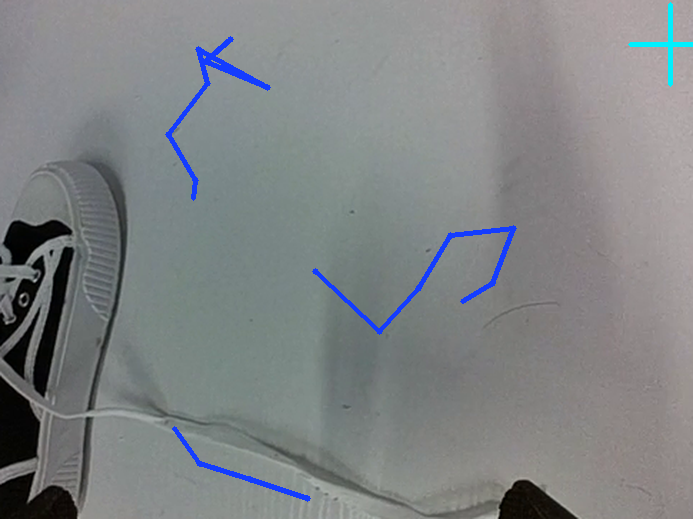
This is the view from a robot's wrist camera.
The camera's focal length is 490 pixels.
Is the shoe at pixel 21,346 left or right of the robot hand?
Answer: Left
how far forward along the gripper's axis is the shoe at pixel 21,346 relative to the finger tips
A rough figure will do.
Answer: ~14 cm
